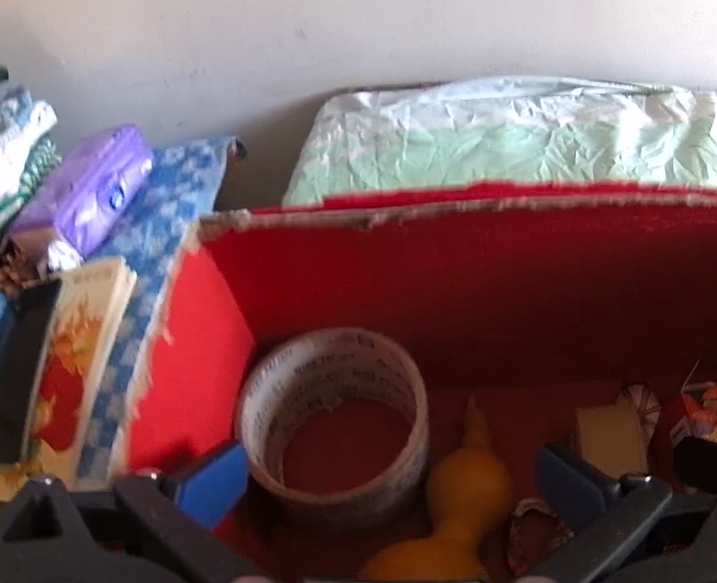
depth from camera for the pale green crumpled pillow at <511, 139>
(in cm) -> around 41.6 centimeters
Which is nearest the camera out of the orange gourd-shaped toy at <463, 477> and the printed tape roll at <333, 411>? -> the orange gourd-shaped toy
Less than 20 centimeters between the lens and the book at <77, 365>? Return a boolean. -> false
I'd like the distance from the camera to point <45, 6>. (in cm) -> around 45.7 centimeters
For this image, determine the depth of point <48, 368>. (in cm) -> around 31.0 centimeters
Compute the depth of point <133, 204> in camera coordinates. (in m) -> around 0.461 meters
